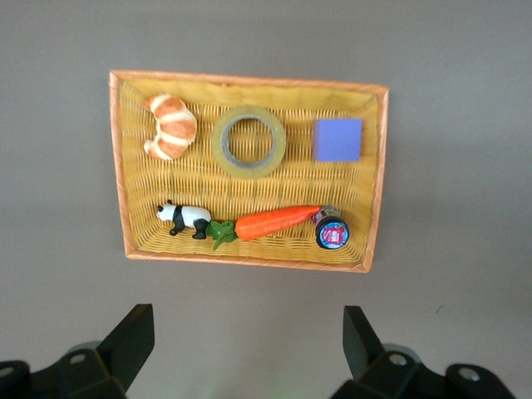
Which is nearer the gripper: the basket @ (193, 180), or the tape @ (241, 169)? -> The tape.
